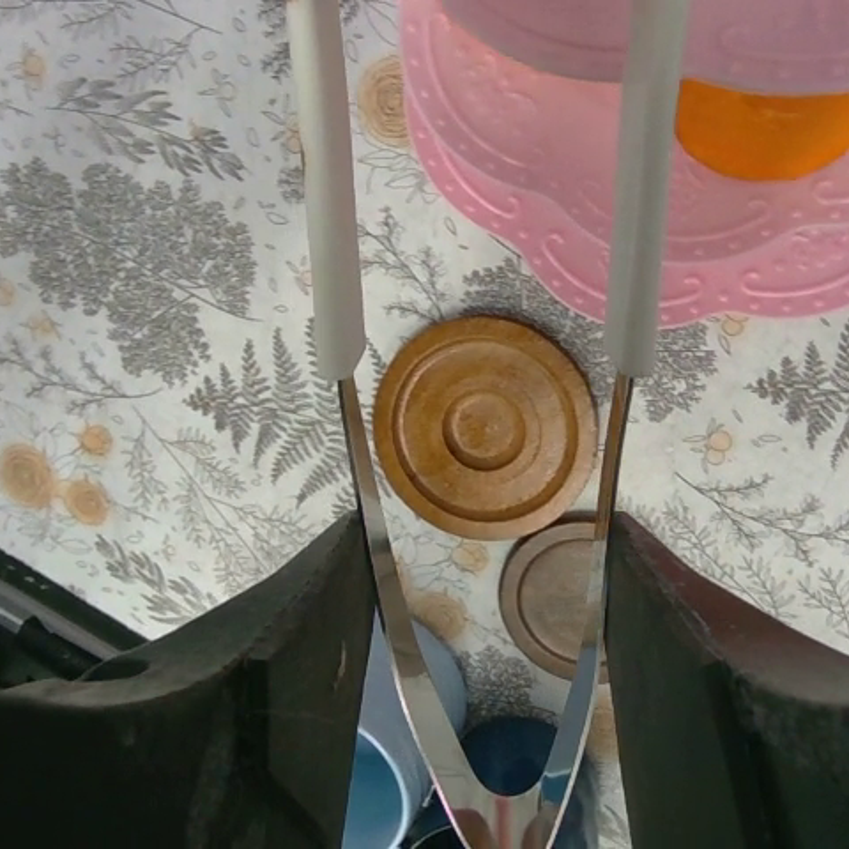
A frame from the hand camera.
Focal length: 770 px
How far must the arm move sideways so the gripper is aligned with the orange pastry, in metres?

right 0.075

what depth is the orange pastry at
(in metres) Leave out the unit.

0.208

